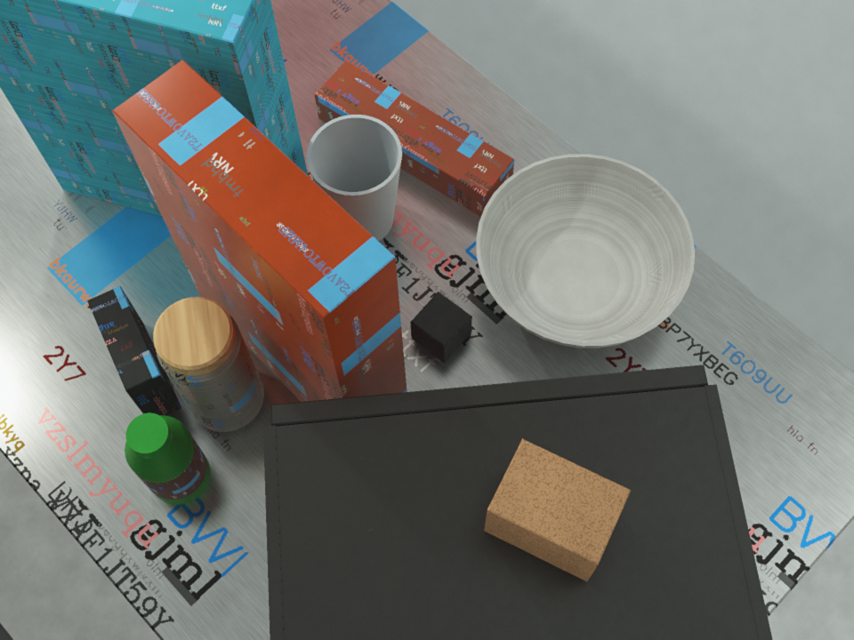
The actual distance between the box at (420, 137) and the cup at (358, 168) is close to 6.3 cm.
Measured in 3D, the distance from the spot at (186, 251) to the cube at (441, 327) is 20.9 cm.
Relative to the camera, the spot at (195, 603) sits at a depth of 81.4 cm.
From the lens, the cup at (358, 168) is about 92.5 cm away.
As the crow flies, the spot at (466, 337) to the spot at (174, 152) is 32.8 cm.
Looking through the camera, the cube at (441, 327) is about 86.6 cm away.
